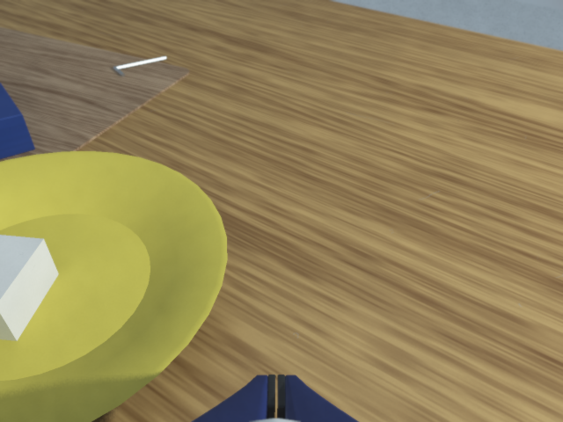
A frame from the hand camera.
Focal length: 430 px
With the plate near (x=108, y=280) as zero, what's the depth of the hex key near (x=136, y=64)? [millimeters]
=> 203 millimetres.
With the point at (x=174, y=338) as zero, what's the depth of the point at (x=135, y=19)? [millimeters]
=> 351 millimetres.
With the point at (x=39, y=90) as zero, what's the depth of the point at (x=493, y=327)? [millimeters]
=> -158 millimetres.
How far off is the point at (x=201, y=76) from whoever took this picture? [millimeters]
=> Approximately 406 millimetres.
